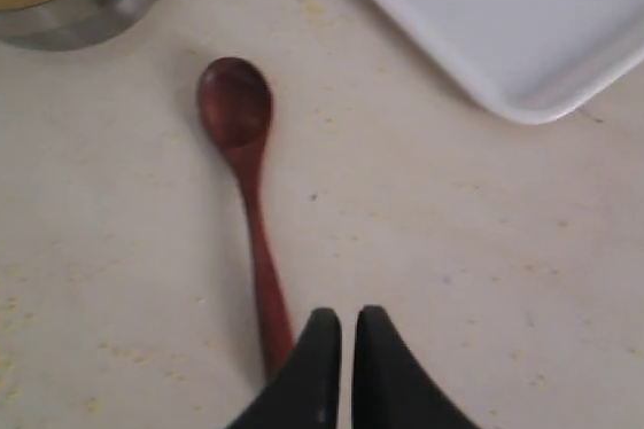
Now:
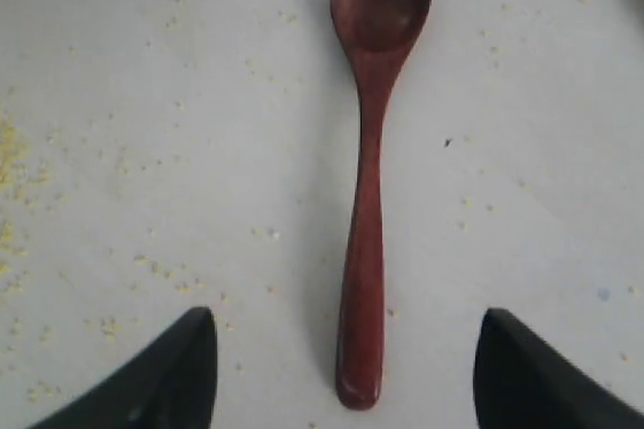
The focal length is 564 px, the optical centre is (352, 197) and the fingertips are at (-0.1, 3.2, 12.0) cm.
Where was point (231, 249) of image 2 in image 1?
[171, 320]
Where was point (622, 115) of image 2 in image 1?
[431, 146]
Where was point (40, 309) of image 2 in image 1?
[35, 405]
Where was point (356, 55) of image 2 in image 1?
[229, 151]
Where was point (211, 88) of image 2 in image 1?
[126, 203]
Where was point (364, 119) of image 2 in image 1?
[246, 196]
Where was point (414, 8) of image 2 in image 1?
[261, 108]
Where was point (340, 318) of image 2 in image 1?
[261, 347]
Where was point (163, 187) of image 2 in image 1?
[108, 287]
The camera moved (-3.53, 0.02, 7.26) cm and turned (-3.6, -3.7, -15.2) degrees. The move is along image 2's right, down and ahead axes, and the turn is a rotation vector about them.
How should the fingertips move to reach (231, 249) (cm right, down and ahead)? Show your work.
Match in image 1: (171, 320)
Lens distortion: small
Corrected for the turn = (171, 320) rotated by (3.6, 3.7, 15.2) degrees = (191, 236)
Disparity in x = 191 - 231 = -40 px
Pixels from centre = 191 - 352 = -161 px
Depth = (focal length * move right - pixels from centre * move ahead) / disparity = (564 * (-3.53) - (-161) * 7.26) / (-40) = (-1990.92 - (-1168.86)) / (-40) = -822.06 / (-40) = 20.6 cm
Right of the camera = (x - centre x) * depth / focal length = (231 - 352) * 20.6 / 564 = -4.4 cm
Down from the camera = (y - centre y) * depth / focal length = (249 - 197) * 20.6 / 564 = 1.9 cm
Offset = (right, down, depth) - fingertips = (-4.4, 1.9, 20.6) - (-0.1, 3.2, 12.0) = (-4.3, -1.3, 8.6) cm
Between the fingers? no
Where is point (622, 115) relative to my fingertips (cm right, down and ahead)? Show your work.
Match in image 1: (431, 146)
Lens distortion: small
Corrected for the turn = (431, 146) rotated by (3.6, 3.7, 15.2) degrees = (484, 137)
Disparity in x = 484 - 622 = -138 px
Pixels from centre = 484 - 352 = 132 px
Depth = (focal length * move right - pixels from centre * move ahead) / disparity = (564 * (-3.53) - 132 * 7.26) / (-138) = (-1990.92 - 958.32) / (-138) = -2949.24 / (-138) = 21.4 cm
Right of the camera = (x - centre x) * depth / focal length = (622 - 352) * 21.4 / 564 = 10.2 cm
Down from the camera = (y - centre y) * depth / focal length = (115 - 197) * 21.4 / 564 = -3.1 cm
Offset = (right, down, depth) - fingertips = (10.2, -3.1, 21.4) - (-0.1, 3.2, 12.0) = (10.3, -6.3, 9.4) cm
Between the fingers? no
